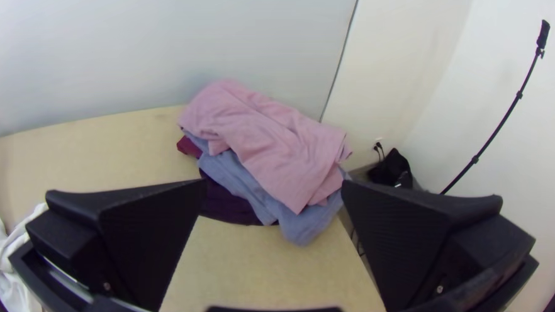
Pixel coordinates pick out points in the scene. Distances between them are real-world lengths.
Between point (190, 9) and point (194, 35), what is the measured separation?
0.242 feet

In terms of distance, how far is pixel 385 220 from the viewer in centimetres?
7.0

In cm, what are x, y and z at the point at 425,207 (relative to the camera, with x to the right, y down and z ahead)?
(4.2, 1.6, 5.0)

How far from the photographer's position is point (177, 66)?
19.80 inches

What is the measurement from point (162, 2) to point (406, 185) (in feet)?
5.75

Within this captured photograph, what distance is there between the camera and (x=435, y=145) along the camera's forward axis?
126.1 cm

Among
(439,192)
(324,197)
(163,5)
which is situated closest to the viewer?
(324,197)

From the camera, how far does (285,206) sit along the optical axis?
1.021 feet

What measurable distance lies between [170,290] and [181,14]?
1.866 ft

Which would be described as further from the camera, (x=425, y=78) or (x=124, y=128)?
(x=425, y=78)

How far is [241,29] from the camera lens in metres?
0.49

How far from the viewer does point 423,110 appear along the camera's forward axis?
49.96 inches

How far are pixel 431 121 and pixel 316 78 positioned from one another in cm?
109.0

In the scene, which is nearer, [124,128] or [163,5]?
[163,5]

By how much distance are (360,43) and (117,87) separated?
0.81m

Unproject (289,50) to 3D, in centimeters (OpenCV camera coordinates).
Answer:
(3.6, -31.8, 59.6)

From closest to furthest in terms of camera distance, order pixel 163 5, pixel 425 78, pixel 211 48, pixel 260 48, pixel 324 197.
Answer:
pixel 324 197
pixel 163 5
pixel 211 48
pixel 260 48
pixel 425 78

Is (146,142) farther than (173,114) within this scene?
No

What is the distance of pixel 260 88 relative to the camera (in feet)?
2.19

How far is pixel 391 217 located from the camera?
0.220ft

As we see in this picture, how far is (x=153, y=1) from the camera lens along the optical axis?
344 mm

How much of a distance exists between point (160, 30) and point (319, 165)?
1.586ft

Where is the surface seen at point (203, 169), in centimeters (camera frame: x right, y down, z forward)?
(-12.9, 2.6, 36.4)
